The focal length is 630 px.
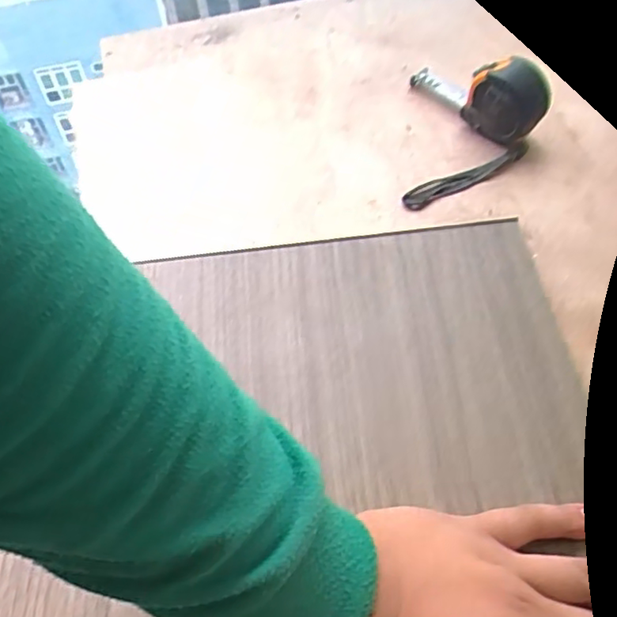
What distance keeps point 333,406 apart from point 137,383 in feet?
0.620

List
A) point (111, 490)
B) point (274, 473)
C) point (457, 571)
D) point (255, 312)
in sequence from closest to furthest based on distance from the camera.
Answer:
point (111, 490)
point (274, 473)
point (457, 571)
point (255, 312)

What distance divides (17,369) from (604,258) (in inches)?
15.67

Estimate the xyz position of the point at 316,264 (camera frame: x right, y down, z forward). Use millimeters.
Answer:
(5, -29, 418)

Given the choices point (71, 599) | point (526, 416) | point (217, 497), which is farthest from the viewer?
point (526, 416)

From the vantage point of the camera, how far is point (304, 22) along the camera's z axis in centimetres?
66.1

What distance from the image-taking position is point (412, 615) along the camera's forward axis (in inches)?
9.82

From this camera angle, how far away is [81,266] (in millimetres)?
166

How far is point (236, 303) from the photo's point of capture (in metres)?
0.402

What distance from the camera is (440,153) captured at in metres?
0.503

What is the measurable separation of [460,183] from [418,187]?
34mm

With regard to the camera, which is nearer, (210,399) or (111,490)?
(111,490)

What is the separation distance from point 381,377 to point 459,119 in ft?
0.868

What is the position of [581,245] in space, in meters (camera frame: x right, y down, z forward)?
(0.191, -0.044, 0.442)

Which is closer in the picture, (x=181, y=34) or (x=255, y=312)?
(x=255, y=312)

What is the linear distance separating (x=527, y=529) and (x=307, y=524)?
5.01 inches

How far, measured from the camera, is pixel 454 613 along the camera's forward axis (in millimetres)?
249

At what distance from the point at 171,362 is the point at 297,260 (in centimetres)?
23.8

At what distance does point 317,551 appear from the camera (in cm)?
22.8

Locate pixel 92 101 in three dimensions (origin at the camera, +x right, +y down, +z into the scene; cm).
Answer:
(-22.7, -21.8, 66.4)

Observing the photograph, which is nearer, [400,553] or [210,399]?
[210,399]

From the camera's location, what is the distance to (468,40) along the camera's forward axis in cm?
63.3

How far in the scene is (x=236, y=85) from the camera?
0.626 m
